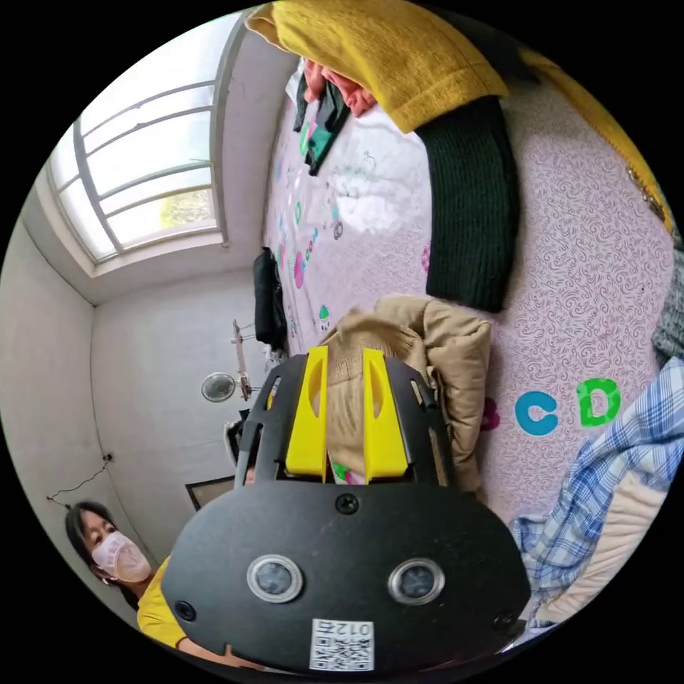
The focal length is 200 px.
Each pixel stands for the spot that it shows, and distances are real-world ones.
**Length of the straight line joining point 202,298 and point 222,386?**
5.8 feet.

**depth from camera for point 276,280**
4.7 feet.

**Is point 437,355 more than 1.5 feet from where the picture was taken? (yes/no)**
No.

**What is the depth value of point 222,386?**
4.9 feet.

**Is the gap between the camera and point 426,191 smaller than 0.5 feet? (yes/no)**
No.

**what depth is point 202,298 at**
8.1 feet.

